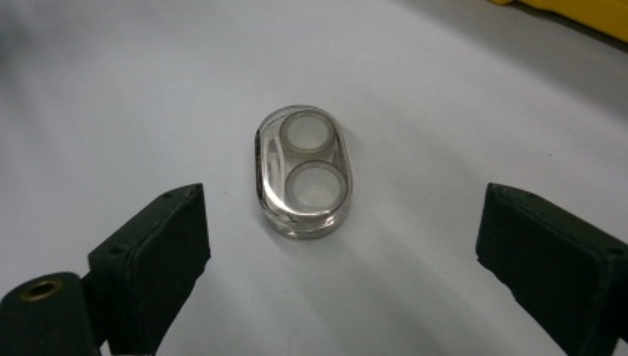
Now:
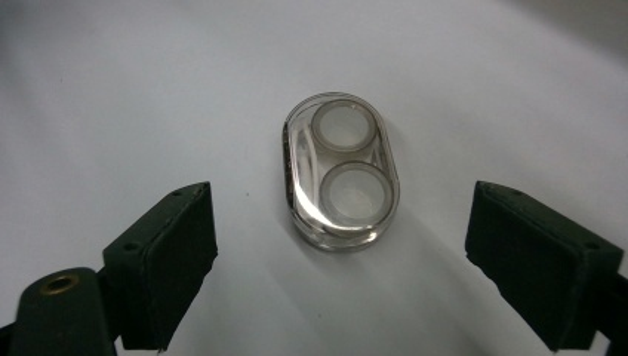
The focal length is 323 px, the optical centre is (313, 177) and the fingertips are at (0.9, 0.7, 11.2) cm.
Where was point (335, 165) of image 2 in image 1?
[298, 164]
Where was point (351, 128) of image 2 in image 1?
[314, 133]
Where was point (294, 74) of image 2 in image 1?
[268, 92]
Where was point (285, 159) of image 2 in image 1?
[256, 160]
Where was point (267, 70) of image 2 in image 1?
[245, 88]
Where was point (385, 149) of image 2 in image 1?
[342, 150]
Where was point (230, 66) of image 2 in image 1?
[212, 85]
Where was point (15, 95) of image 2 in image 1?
[17, 111]
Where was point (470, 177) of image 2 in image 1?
[417, 174]
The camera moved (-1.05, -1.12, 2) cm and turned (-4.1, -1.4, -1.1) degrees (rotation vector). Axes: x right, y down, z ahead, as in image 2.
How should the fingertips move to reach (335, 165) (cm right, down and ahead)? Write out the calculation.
Match in image 1: (298, 164)
Lens distortion: small
Corrected for the turn = (298, 164) rotated by (4.1, 1.4, 1.1) degrees = (306, 141)
Disparity in x = 306 - 335 = -29 px
Pixels from centre = 306 - 313 = -7 px
Depth = (focal length * move right - pixels from centre * move ahead) / disparity = (323 * (-1.05) - (-7) * 2) / (-29) = (-339.15 - (-14)) / (-29) = -325.15 / (-29) = 11.2 cm
Right of the camera = (x - centre x) * depth / focal length = (335 - 313) * 11.2 / 323 = 0.8 cm
Down from the camera = (y - centre y) * depth / focal length = (165 - 177) * 11.2 / 323 = -0.4 cm
From the fingertips = (right, down, depth) - fingertips = (0.8, -0.4, 11.2) - (0.9, 0.7, 11.2) = (-0.1, -1.1, 0.0) cm
Between the fingers? maybe
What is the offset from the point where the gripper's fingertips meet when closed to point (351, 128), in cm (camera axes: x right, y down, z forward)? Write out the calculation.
Match in image 1: (314, 133)
Lens distortion: small
Corrected for the turn = (314, 133) rotated by (4.1, 1.4, 1.1) degrees = (323, 109)
Disparity in x = 323 - 351 = -28 px
Pixels from centre = 323 - 313 = 10 px
Depth = (focal length * move right - pixels from centre * move ahead) / disparity = (323 * (-1.05) - 10 * 2) / (-28) = (-339.15 - 20) / (-28) = -359.15 / (-28) = 12.8 cm
Right of the camera = (x - centre x) * depth / focal length = (351 - 313) * 12.8 / 323 = 1.5 cm
Down from the camera = (y - centre y) * depth / focal length = (128 - 177) * 12.8 / 323 = -1.9 cm
From the fingertips = (right, down, depth) - fingertips = (1.5, -1.9, 12.8) - (0.9, 0.7, 11.2) = (0.6, -2.6, 1.6) cm
Between the fingers? no
